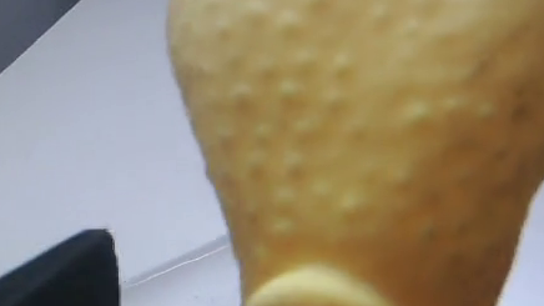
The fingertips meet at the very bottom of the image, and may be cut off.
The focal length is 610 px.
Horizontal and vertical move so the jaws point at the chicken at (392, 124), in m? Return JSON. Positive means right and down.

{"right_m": 0.00, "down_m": -0.05}

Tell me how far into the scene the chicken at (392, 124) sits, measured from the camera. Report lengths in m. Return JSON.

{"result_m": 0.08}

